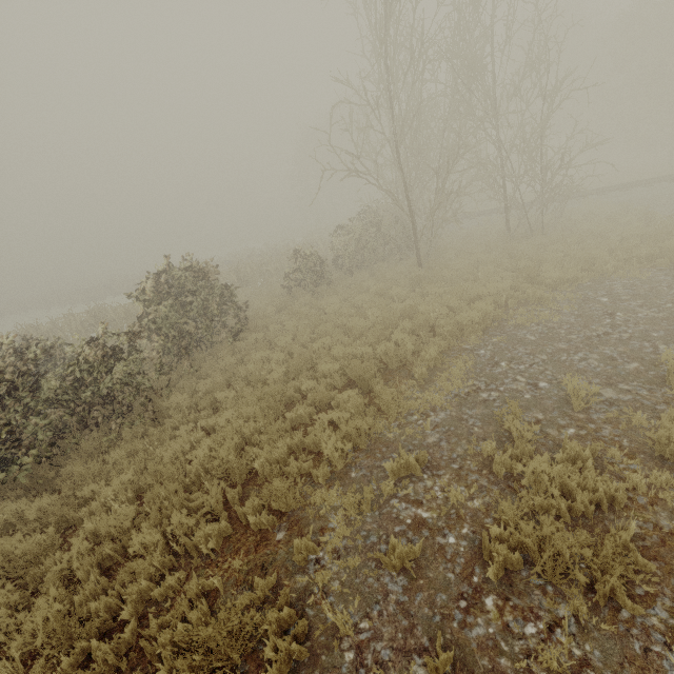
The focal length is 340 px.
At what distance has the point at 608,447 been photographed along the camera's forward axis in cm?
491

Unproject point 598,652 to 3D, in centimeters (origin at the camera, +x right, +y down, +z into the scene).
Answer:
(233, 281, 301)

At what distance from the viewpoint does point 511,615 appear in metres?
3.39

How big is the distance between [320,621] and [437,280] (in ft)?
39.0

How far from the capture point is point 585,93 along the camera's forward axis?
31.9 m

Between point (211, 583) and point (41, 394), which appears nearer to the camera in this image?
point (211, 583)

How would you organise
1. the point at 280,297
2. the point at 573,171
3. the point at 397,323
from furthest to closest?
the point at 573,171 > the point at 280,297 > the point at 397,323

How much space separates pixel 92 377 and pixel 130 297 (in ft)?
12.2

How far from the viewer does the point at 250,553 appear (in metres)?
4.71

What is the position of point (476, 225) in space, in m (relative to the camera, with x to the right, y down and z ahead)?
(9.12, -7.26, 22.02)

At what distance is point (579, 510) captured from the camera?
4.00 meters

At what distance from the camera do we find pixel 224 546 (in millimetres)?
4910

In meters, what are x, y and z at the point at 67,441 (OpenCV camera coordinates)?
(-5.82, 2.27, 7.29)

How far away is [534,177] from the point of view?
14719 millimetres

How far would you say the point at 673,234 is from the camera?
37.7ft

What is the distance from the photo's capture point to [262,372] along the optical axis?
9375mm

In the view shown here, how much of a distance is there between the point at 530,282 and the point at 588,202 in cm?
1262

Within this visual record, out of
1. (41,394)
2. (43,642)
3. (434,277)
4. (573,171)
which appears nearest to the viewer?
(43,642)

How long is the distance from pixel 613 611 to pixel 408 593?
1952 mm

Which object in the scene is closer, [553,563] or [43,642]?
[553,563]

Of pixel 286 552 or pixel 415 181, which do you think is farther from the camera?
pixel 415 181
